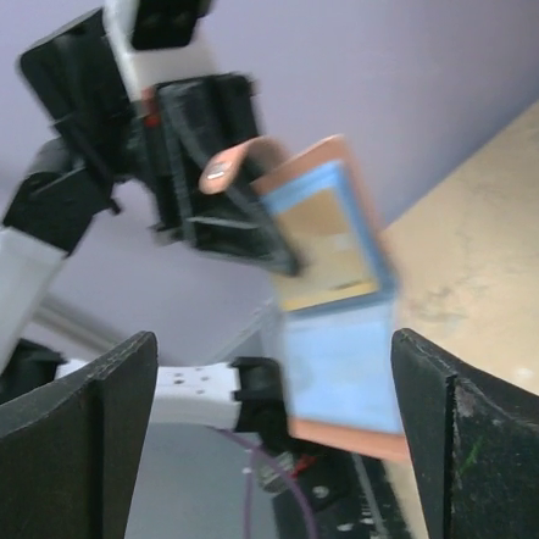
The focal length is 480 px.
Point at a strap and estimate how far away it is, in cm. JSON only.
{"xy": [266, 151], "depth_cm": 25.0}
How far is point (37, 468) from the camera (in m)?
0.07
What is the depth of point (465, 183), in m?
0.69
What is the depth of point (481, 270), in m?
0.59
